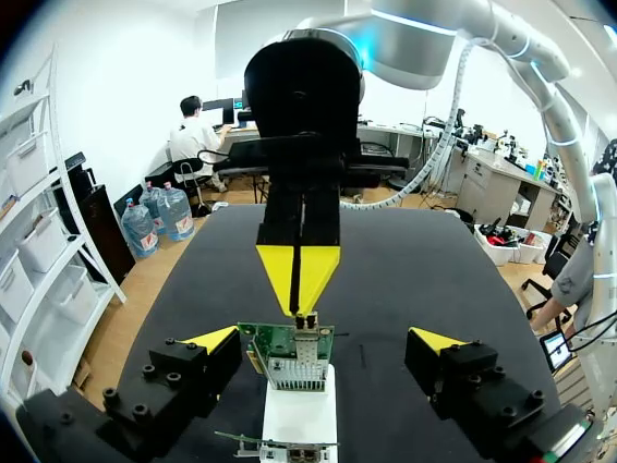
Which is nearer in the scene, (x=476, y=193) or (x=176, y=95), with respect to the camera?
(x=476, y=193)

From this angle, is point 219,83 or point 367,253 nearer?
point 367,253

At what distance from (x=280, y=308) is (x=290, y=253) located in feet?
0.762

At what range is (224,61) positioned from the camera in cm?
223.9

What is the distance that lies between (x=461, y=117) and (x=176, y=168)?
8.893ft

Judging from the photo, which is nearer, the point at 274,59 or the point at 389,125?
the point at 274,59

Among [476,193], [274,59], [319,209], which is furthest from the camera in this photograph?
[476,193]

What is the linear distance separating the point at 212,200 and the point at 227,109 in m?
1.197

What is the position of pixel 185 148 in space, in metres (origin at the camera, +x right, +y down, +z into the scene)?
(-1.100, -0.752, 1.750)

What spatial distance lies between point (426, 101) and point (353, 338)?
9.781 ft

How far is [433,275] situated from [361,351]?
0.700 feet

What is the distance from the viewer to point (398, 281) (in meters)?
0.369

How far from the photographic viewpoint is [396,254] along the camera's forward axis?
428 millimetres

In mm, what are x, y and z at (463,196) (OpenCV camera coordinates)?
(1384, -339, 1705)

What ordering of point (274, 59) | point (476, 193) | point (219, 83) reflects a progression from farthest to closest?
1. point (219, 83)
2. point (476, 193)
3. point (274, 59)

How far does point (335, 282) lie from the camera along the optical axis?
0.371 m

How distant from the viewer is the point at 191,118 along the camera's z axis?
1711mm

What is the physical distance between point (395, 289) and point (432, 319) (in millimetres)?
83

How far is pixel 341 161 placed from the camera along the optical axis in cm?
14.5

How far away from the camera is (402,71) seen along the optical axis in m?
0.161

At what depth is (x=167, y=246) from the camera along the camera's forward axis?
169.1cm

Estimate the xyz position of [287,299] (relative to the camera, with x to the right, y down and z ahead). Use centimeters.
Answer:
(-1.1, 3.6, 11.7)

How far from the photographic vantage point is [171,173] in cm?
197.7
